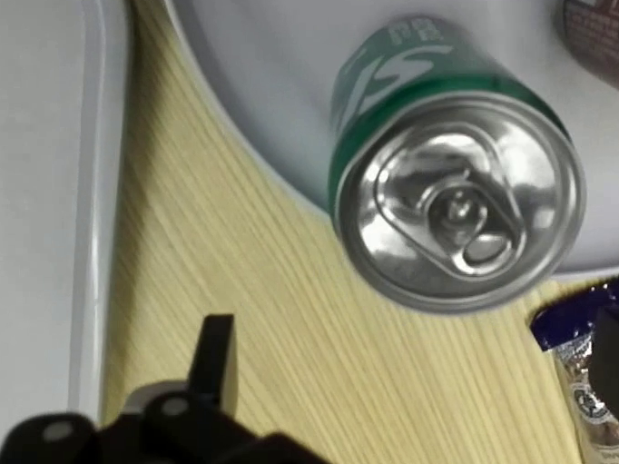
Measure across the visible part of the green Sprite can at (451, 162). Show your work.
Real span ≈ 5.3 cm
Edge pixels: (359, 272), (520, 83)
Span in the image = √((520 - 359)² + (272 - 83)²) = 248 px
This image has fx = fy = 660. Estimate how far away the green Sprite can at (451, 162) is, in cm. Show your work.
Distance = focal length × real span / span in the image = 660 × 5.3 / 248 = 14.1 cm
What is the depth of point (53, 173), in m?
0.261
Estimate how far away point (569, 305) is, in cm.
26.7
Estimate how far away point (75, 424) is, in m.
0.108
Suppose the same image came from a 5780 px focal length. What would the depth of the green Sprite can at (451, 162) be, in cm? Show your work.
Distance = focal length × real span / span in the image = 5780 × 5.3 / 248 = 123.5 cm
